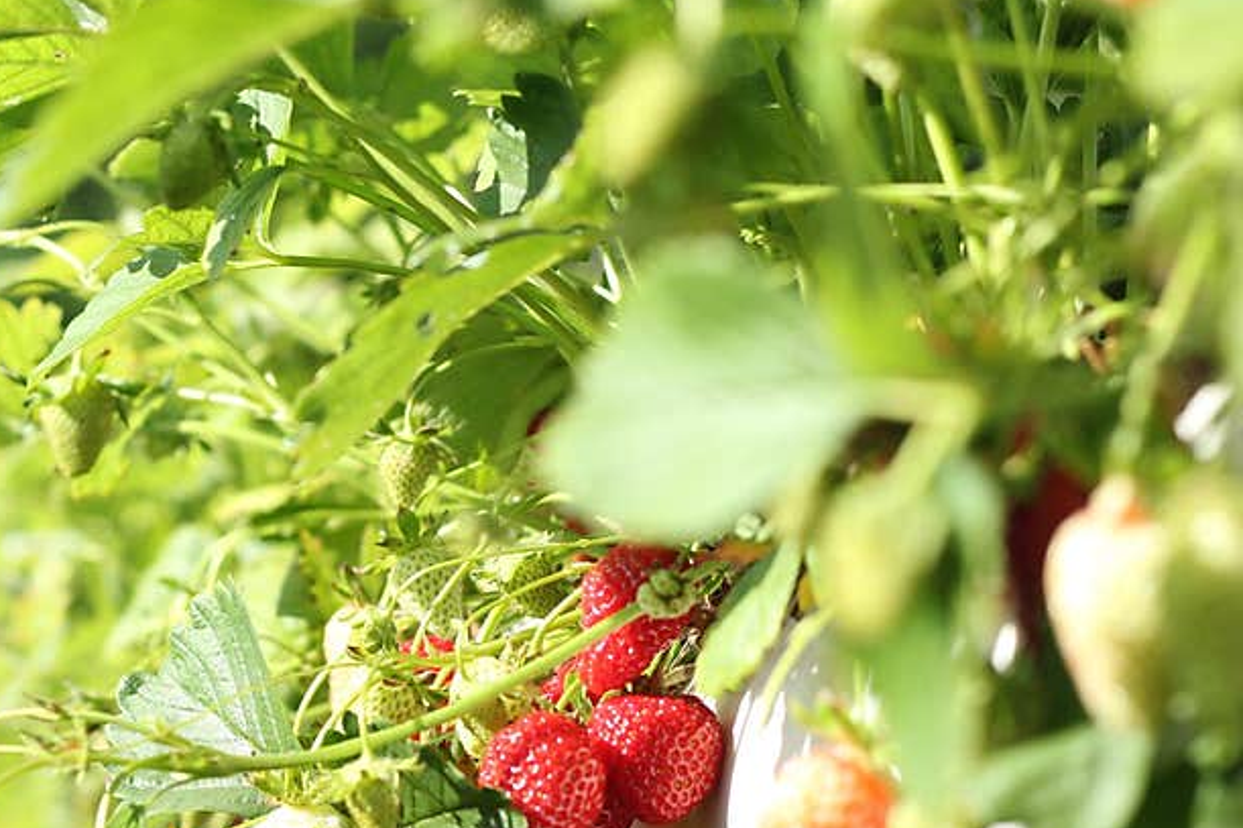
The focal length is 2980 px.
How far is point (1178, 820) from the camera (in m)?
0.47
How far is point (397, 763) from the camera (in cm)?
62.3
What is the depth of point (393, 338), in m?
0.56
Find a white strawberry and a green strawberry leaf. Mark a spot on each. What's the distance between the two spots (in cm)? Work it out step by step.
White strawberry: pixel (1111, 605), depth ≈ 42.9 cm
Green strawberry leaf: pixel (702, 397), depth ≈ 43.4 cm
Difference in the image plane ≈ 6.6 cm
Depth difference = 43.4 - 42.9 = 0.5 cm
Distance = √(difference in the image plane² + depth difference²) = √(6.6² + 0.5²) = 6.6 cm
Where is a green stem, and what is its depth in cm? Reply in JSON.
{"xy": [426, 721], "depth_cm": 61.6}
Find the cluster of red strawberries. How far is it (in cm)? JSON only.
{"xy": [601, 749], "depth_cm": 64.0}
